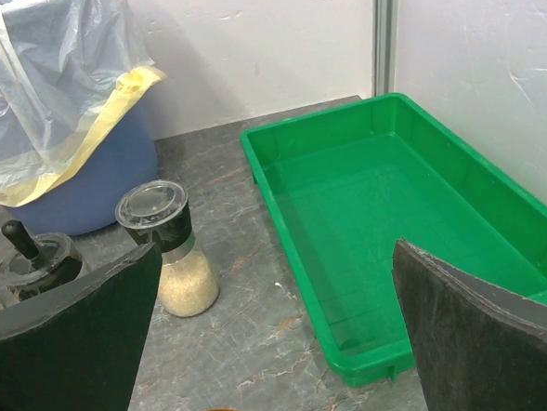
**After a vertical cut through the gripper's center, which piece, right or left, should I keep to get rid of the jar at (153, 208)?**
right

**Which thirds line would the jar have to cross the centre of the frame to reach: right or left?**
right

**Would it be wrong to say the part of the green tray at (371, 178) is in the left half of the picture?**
yes

